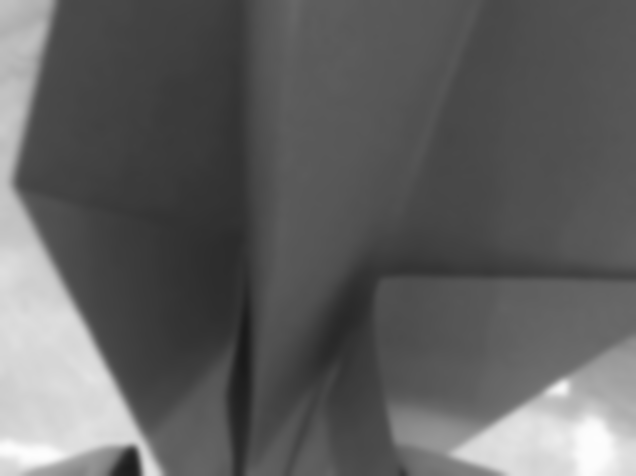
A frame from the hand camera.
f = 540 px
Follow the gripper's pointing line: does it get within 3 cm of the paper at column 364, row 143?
no
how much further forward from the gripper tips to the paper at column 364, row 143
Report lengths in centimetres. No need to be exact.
Estimated 2 cm.
